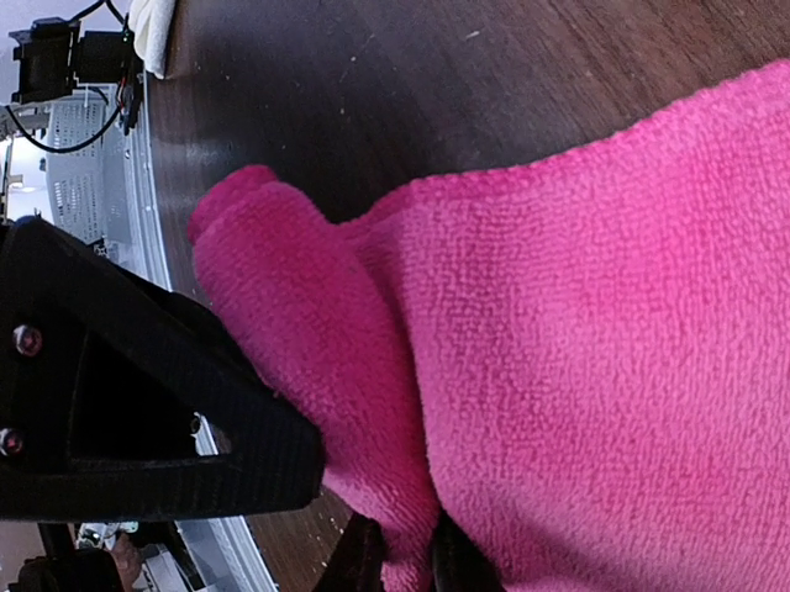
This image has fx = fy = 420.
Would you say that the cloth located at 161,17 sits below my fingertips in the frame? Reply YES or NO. NO
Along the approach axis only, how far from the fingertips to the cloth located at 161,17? around 0.228 meters
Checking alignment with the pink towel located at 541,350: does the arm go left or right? right
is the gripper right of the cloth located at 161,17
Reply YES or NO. YES
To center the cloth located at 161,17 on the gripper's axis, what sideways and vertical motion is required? left: 0.181 meters / up: 0.183 meters
